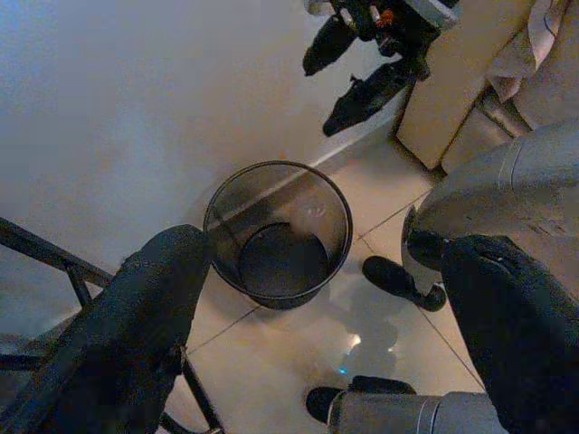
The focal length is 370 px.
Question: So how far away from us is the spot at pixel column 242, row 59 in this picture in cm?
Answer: approx. 51.9 centimetres

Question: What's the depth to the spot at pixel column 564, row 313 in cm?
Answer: approx. 6.5 centimetres

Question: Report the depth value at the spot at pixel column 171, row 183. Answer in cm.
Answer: approx. 63.2 centimetres

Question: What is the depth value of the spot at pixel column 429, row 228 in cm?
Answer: approx. 48.1 centimetres

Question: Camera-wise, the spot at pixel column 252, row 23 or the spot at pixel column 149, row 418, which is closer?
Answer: the spot at pixel column 149, row 418

